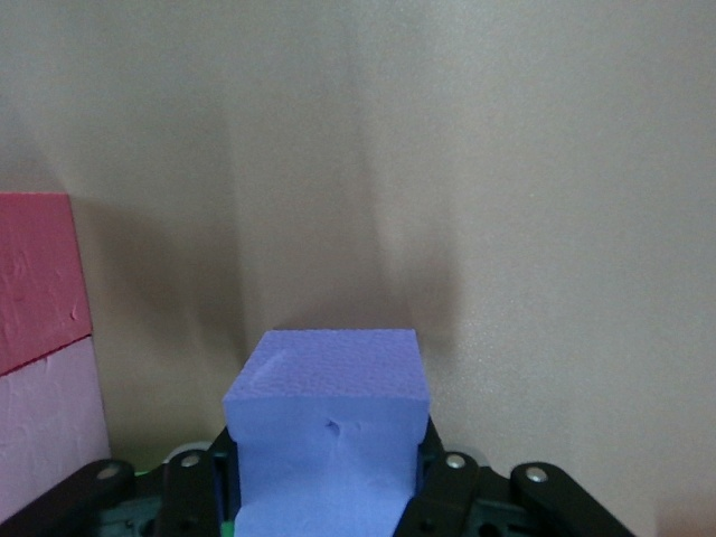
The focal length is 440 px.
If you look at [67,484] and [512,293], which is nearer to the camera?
[67,484]

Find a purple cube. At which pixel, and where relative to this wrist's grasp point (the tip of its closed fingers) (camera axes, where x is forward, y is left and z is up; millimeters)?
(327, 431), offset (-41, -1, 17)

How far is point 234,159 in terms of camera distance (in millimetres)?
168

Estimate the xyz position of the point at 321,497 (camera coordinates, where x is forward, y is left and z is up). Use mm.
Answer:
(128, 12, -67)

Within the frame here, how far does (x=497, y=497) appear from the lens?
0.352 feet

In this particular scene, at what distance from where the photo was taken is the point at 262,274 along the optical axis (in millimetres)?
175

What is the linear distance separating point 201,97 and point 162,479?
13.2 centimetres

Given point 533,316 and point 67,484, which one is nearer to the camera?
point 67,484

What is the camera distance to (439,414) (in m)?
0.182

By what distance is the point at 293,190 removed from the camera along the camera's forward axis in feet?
0.554

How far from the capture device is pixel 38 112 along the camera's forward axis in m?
0.169

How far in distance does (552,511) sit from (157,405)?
162 millimetres

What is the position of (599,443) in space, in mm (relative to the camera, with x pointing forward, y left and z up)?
(181, -100, -72)

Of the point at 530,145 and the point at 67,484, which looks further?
the point at 530,145

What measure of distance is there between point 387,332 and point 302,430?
0.183 feet

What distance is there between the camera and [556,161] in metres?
0.162

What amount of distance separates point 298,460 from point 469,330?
0.279ft

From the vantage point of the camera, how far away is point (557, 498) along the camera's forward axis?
3.88 inches

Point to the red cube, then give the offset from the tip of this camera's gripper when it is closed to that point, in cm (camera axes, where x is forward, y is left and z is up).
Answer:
(33, 275), offset (-0.8, 10.9, 6.1)
